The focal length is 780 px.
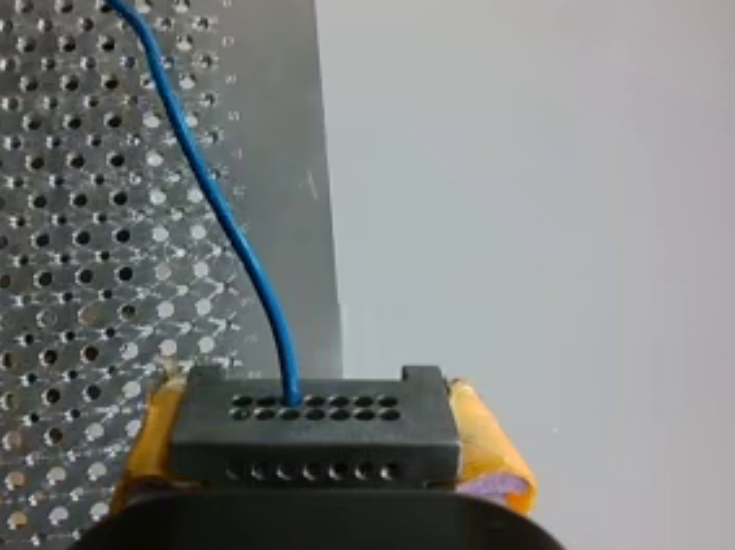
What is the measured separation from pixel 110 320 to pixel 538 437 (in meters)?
0.250

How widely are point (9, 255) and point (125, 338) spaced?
0.072m

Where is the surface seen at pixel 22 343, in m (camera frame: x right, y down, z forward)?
(-0.175, 0.035, 0.383)

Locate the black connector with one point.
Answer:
[315, 426]

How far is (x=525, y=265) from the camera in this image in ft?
1.507

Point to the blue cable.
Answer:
(229, 232)

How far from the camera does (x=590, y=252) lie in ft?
1.544

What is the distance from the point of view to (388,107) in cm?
44.3

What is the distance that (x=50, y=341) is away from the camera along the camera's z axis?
38.6 cm

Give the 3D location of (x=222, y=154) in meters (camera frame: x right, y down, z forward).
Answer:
(-0.078, -0.064, 0.414)

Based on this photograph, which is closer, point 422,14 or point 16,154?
point 16,154

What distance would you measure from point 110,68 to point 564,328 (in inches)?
11.43

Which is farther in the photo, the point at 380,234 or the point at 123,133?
the point at 380,234

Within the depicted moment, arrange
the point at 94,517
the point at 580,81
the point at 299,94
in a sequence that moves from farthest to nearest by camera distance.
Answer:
the point at 580,81 → the point at 299,94 → the point at 94,517

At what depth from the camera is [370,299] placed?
43.5cm

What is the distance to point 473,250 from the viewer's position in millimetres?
452

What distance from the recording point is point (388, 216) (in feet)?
1.443

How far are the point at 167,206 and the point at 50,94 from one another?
0.081 meters

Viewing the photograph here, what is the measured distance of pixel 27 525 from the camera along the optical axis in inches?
14.82
